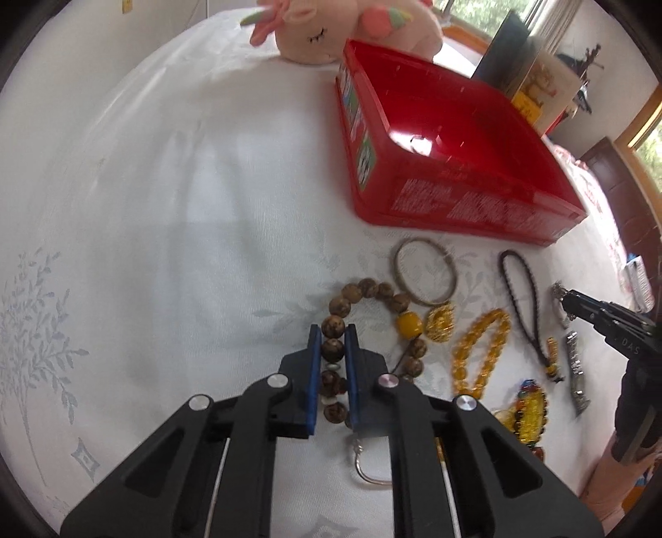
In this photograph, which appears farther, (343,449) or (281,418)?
(343,449)

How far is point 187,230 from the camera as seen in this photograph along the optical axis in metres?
0.146

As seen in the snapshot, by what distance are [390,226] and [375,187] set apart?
38 mm

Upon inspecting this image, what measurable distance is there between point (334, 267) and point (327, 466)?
117 millimetres

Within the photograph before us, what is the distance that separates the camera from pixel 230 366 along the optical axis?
0.120m

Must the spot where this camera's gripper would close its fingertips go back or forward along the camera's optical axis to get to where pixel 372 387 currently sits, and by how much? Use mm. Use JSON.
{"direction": "back", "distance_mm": 56}

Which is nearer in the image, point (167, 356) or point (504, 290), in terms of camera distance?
point (167, 356)

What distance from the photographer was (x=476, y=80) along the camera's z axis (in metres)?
0.234

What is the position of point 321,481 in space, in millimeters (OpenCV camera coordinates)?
(-6, 111, 102)

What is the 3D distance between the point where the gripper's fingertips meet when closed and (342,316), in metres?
0.014

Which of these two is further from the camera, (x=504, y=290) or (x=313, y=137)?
(x=313, y=137)

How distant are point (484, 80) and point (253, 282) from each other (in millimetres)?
425

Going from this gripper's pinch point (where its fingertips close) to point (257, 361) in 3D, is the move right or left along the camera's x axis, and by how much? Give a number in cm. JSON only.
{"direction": "left", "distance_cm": 3.9}

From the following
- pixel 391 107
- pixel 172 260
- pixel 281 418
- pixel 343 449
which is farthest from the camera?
pixel 391 107

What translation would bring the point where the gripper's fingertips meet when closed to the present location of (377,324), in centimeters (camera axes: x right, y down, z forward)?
(2.7, -0.4, 1.4)

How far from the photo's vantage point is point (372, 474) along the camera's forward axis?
0.107 meters

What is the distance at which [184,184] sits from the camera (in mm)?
160

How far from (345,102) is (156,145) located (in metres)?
0.182

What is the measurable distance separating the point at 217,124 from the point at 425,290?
22.7cm

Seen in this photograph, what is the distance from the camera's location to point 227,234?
15.0 centimetres

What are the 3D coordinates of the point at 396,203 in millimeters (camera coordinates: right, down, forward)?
(39, -42, 150)

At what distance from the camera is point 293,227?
0.160 m

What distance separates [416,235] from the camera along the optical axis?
17.6 cm

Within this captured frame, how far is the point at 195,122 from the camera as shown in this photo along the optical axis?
7.44 inches

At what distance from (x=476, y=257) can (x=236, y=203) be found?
185 mm

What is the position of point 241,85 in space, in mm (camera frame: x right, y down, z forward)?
(-107, -219, 226)

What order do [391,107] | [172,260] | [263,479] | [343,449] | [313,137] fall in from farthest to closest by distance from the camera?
[391,107], [313,137], [172,260], [343,449], [263,479]
